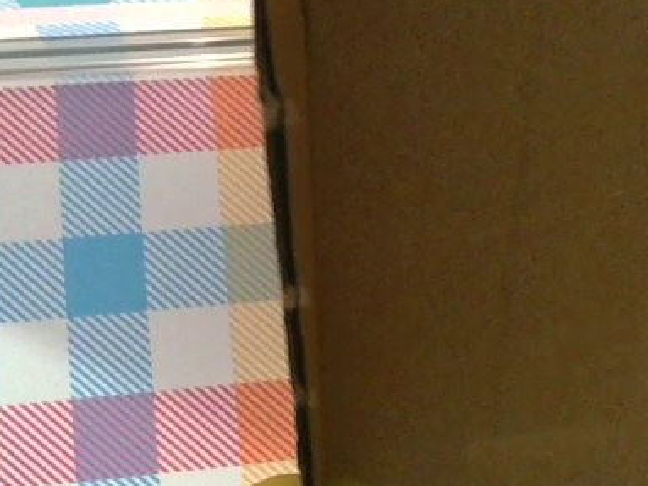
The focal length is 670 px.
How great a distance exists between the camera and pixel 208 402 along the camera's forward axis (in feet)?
2.344

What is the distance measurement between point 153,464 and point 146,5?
1.573 ft

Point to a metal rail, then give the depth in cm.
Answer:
(7,61), 71.5 cm

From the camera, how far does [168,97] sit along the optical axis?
2.481 ft

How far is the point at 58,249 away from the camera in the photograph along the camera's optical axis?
71.7cm

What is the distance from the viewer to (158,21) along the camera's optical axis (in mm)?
713

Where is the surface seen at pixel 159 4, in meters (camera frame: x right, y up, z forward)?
(-0.167, 0.243, 0.677)

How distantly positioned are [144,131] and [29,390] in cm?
30.9

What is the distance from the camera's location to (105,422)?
2.290ft

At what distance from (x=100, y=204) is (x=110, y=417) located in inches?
9.17

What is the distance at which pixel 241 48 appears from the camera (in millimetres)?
752

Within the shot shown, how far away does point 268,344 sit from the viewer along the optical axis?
73.1 cm

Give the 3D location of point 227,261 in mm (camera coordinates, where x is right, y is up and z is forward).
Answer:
(-108, -21, 738)

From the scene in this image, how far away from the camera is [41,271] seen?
71.2 cm

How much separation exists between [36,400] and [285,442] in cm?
27.0

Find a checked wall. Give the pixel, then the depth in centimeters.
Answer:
(7, 331), 69.9 centimeters

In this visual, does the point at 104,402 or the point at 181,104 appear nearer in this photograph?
the point at 104,402
